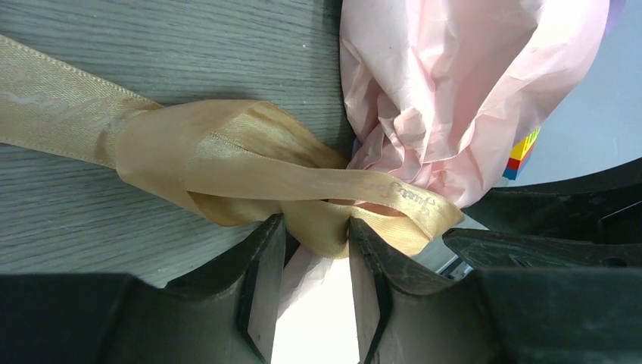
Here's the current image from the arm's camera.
The scene depth at the tan ribbon @ (227, 160) is 116 millimeters.
In this photo, of the surface at (600, 237) and the surface at (495, 54), the one closer to the camera is the surface at (495, 54).
The 3D distance between the tan ribbon @ (227, 160) and the surface at (538, 175) comes to 687 millimeters.
Measured in 3D, the distance from the surface at (558, 166) to the surface at (230, 53) is 679 millimeters.
Relative to the camera, the surface at (230, 53) sits at a depth of 125 millimeters.
From the viewpoint of this photo, the surface at (624, 230) is 191 millimeters away.
From the viewpoint of this photo, the surface at (633, 221) is 190 millimeters away.
The direct distance between the surface at (495, 54) and the surface at (600, 237) works out to 147 millimeters.
